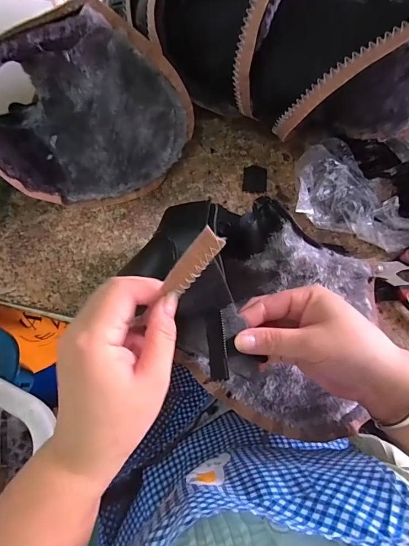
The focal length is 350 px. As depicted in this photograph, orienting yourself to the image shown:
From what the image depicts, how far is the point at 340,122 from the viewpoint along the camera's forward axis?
42.7 centimetres

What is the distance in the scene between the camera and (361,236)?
0.38 metres

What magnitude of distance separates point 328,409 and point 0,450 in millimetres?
338

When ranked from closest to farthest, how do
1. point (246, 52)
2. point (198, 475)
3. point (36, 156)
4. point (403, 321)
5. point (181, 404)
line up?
1. point (198, 475)
2. point (246, 52)
3. point (403, 321)
4. point (36, 156)
5. point (181, 404)

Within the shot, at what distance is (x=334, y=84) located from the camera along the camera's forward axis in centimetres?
29.9

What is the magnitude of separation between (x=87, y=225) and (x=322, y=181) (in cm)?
27.3

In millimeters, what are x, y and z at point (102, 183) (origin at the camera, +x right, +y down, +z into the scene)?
(-119, -104, 403)

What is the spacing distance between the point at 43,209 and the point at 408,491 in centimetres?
42.5

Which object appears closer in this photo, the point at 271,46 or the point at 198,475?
the point at 198,475

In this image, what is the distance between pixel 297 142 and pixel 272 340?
0.966 ft

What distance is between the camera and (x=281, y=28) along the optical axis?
35.6cm

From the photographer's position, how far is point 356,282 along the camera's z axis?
0.34 metres

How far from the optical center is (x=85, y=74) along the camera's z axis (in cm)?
36.3

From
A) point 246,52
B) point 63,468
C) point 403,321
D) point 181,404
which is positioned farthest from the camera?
point 181,404

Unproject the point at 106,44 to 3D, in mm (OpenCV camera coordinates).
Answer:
(-99, -231, 351)

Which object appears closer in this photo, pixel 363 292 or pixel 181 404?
pixel 363 292

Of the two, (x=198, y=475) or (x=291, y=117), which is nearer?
(x=198, y=475)

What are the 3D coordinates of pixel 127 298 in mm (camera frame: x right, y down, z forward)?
(-47, 15, 213)

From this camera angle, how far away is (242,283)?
34.8 centimetres

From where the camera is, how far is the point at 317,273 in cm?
33.3

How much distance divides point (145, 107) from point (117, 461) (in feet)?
1.10

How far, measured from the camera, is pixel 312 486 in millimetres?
214

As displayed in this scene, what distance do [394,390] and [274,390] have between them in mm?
106
